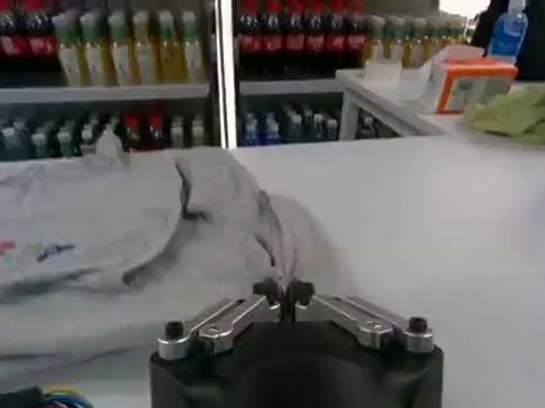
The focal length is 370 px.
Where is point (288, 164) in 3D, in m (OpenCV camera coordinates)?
(0.021, -0.051, 0.489)

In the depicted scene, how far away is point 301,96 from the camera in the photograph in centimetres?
147.1

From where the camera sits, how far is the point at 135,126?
1.228m

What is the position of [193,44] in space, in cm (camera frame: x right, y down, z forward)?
(-24.5, -49.1, 114.8)

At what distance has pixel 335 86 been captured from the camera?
128.3 centimetres

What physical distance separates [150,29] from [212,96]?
271 mm

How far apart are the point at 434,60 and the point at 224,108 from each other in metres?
0.605

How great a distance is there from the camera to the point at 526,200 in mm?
420

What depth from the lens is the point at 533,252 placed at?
33.4cm

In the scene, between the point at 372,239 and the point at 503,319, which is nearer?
the point at 503,319

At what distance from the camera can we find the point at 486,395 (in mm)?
212

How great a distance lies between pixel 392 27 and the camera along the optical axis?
124.7 centimetres

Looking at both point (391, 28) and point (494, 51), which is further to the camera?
point (391, 28)

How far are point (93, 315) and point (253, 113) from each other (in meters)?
1.279

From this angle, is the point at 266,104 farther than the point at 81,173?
Yes

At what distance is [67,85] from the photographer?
112.4 centimetres

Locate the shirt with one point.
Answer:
(58,245)
